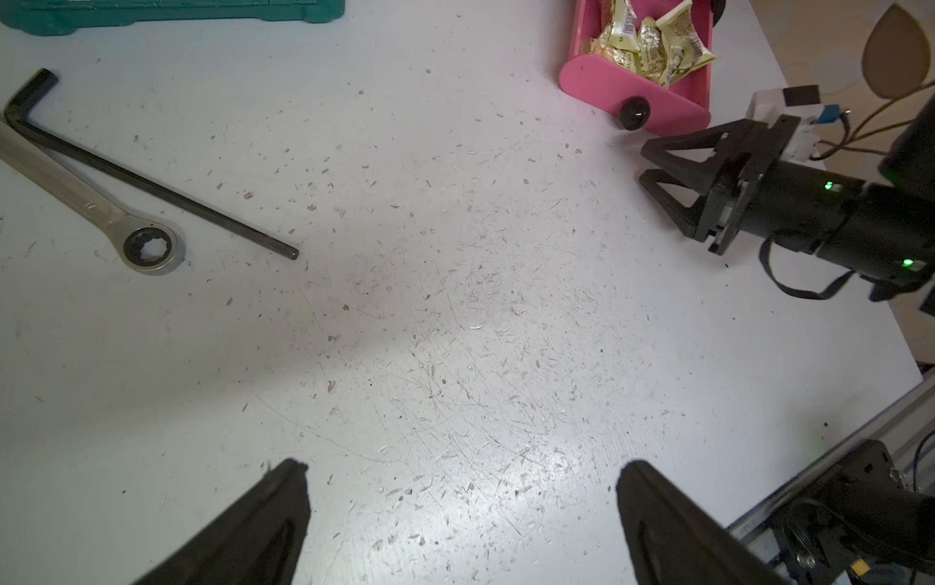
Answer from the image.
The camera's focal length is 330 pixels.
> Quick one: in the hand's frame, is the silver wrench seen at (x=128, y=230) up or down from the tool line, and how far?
The up/down move of the end effector in its own frame that lines it up with the silver wrench seen at (x=128, y=230) is 24 mm up.
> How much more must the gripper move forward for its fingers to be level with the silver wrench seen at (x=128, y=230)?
Moving straight along its axis, the tool tip reaches the level of the silver wrench seen at (x=128, y=230) after 147 mm.
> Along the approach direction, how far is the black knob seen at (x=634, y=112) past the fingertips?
The approach depth from the fingertips to the black knob seen at (x=634, y=112) is about 332 mm.
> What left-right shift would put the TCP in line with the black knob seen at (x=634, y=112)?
Lining my fingers up with the black knob seen at (x=634, y=112) takes a sideways move of 182 mm right.
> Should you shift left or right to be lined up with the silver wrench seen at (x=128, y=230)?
Relative to the gripper, the silver wrench seen at (x=128, y=230) is on the left.
